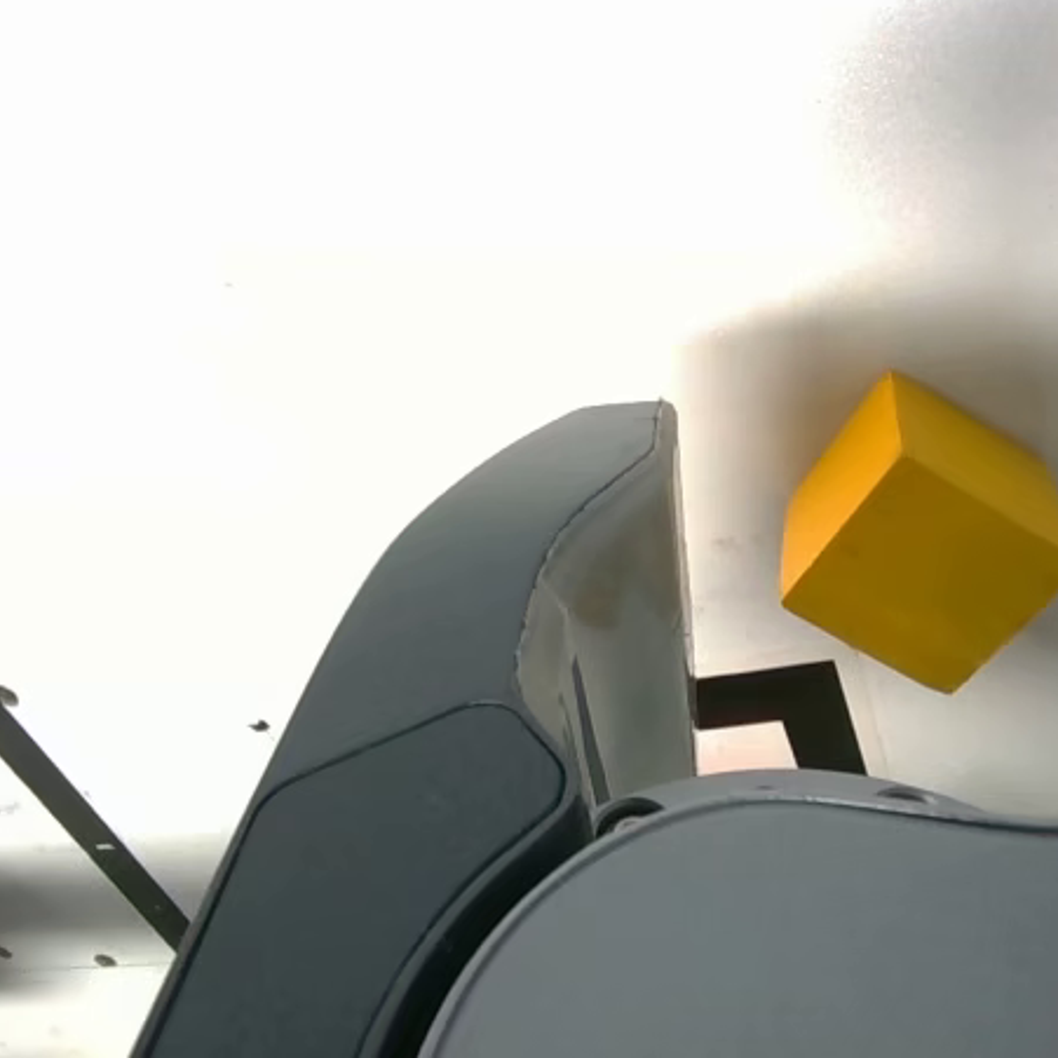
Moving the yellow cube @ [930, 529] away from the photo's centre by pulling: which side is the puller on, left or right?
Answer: right
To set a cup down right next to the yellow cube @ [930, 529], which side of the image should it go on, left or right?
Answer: right
